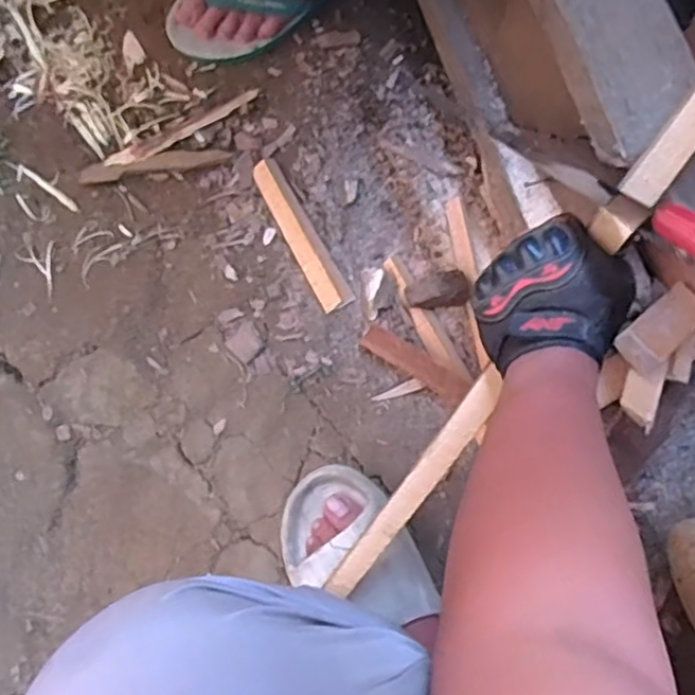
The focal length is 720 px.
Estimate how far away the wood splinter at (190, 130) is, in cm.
78.5
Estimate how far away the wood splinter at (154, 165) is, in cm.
77.4
